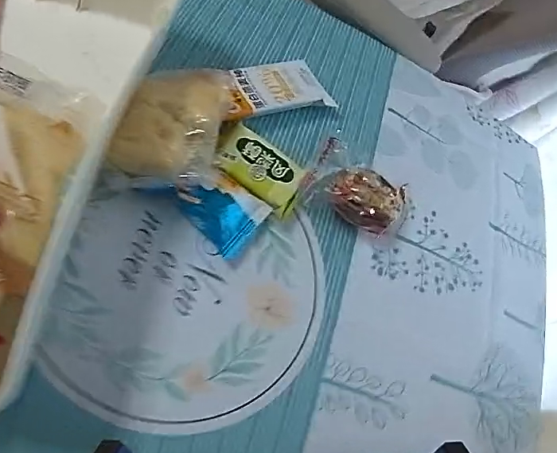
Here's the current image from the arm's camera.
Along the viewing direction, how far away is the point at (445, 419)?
33.5 cm.

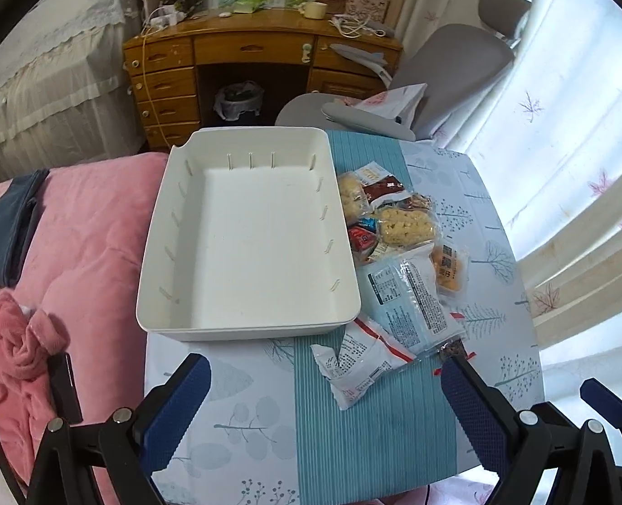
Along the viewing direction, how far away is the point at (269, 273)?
40.4 cm.

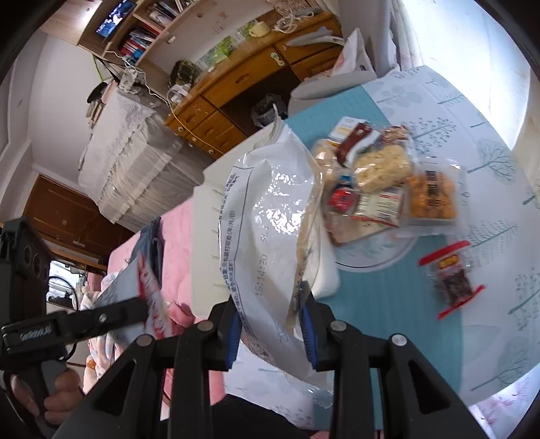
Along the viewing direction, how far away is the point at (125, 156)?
123.4 cm.

